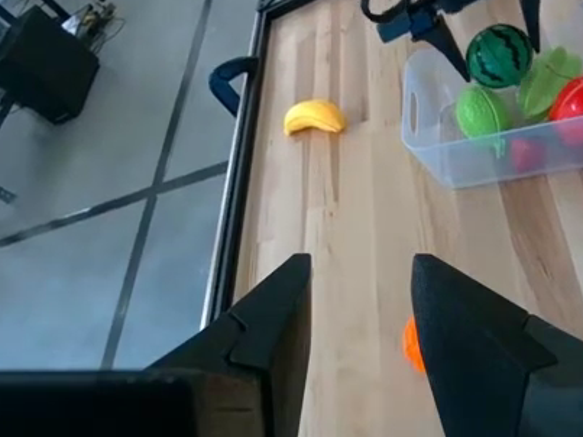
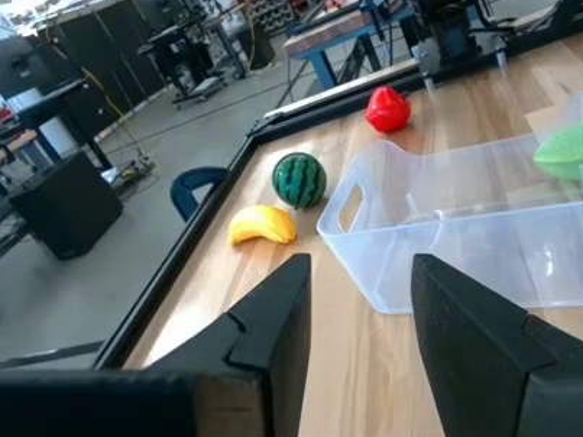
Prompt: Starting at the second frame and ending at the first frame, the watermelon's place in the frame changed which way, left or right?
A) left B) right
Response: B

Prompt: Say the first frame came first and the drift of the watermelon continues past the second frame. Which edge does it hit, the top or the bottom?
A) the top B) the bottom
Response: B

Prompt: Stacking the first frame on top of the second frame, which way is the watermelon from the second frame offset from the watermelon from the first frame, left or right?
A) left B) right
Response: A

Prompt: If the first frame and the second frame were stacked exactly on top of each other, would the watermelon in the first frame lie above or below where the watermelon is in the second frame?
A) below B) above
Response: B

